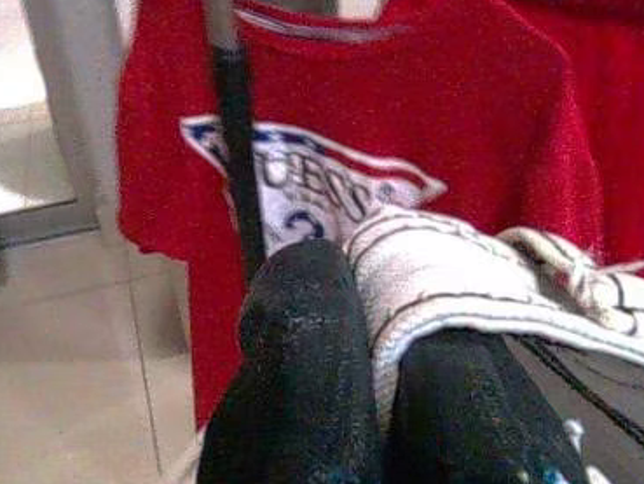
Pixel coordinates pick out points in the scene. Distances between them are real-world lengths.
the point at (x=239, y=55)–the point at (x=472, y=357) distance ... 461 millimetres.
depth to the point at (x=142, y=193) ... 660 millimetres.
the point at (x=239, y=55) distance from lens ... 502 millimetres.
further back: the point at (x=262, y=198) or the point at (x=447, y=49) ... The point at (x=262, y=198).
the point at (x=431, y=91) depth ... 488 millimetres.
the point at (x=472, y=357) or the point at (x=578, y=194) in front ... The point at (x=472, y=357).
